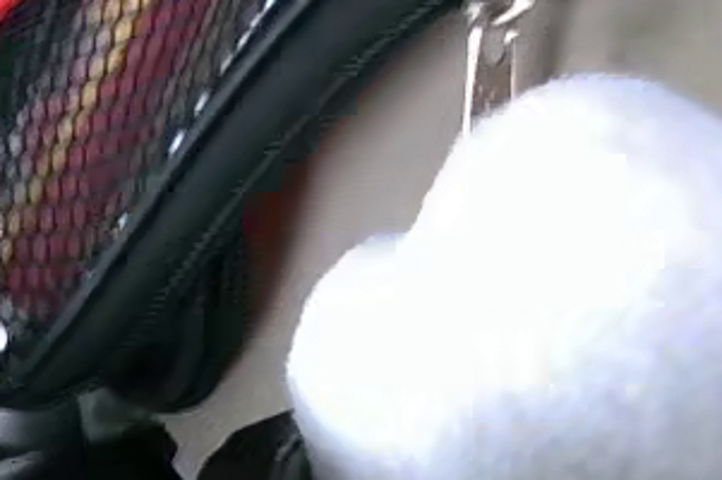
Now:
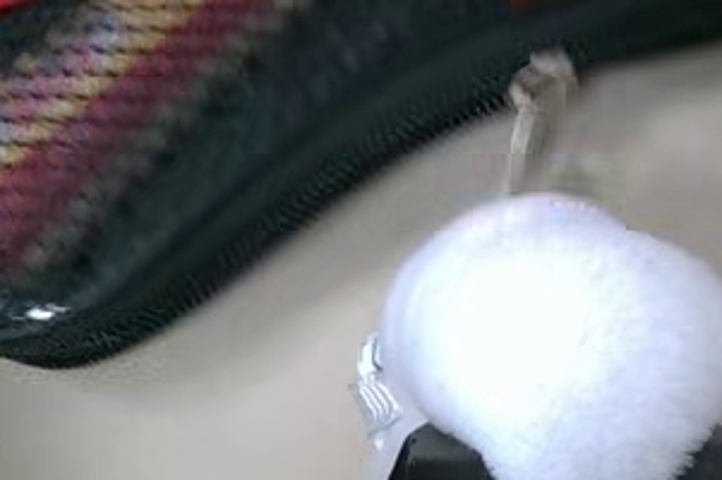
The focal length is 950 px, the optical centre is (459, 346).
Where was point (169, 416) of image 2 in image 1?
hidden
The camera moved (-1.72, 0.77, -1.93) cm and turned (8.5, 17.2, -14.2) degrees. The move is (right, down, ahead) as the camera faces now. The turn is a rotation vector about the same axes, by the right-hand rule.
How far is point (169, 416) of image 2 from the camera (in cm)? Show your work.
Match in image 1: hidden, so can't triangulate
Depth by eye ≈ 16.6 cm
